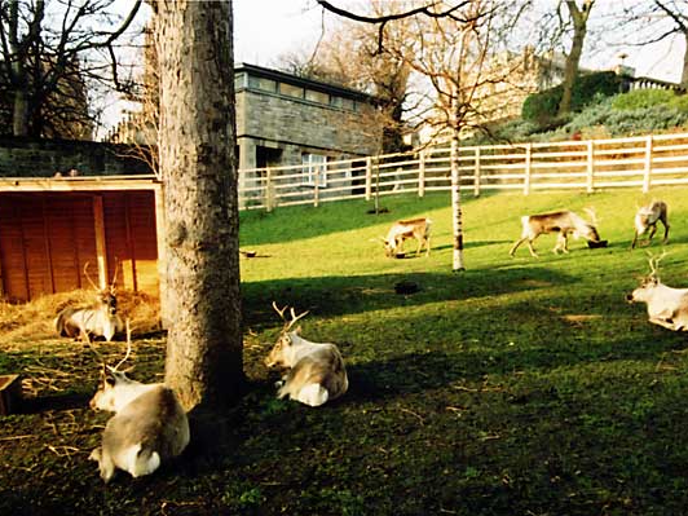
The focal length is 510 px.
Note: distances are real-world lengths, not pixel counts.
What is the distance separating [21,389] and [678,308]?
7647mm

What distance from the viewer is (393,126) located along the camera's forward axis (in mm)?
13378

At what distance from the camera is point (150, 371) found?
6025 mm

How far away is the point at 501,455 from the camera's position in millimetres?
3767

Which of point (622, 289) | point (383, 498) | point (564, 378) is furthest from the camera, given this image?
point (622, 289)

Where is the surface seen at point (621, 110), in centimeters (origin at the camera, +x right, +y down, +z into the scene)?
(1328, -706, 2463)

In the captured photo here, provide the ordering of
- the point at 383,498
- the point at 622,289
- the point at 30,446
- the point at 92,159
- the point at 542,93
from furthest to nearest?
the point at 542,93, the point at 92,159, the point at 622,289, the point at 30,446, the point at 383,498

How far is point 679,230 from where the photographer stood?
13.7 metres

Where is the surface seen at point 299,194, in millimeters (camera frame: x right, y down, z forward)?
(-2212, -3141, 25431)

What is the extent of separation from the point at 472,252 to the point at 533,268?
2.75 meters

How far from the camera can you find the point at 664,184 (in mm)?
17904

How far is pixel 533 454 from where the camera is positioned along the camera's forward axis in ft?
12.4

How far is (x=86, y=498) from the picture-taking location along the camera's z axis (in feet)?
11.1

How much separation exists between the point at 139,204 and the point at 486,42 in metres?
8.40

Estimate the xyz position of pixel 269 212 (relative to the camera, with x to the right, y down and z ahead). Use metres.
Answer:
(-3.59, -2.18, 24.74)

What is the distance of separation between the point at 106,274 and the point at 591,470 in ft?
31.2

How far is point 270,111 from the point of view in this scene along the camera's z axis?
89.9ft

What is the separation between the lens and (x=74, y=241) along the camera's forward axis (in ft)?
34.8

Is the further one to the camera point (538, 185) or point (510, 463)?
point (538, 185)

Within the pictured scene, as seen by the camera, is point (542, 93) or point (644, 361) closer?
point (644, 361)

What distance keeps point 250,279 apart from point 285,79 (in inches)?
739

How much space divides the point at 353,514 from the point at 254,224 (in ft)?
67.5

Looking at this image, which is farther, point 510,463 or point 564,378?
point 564,378
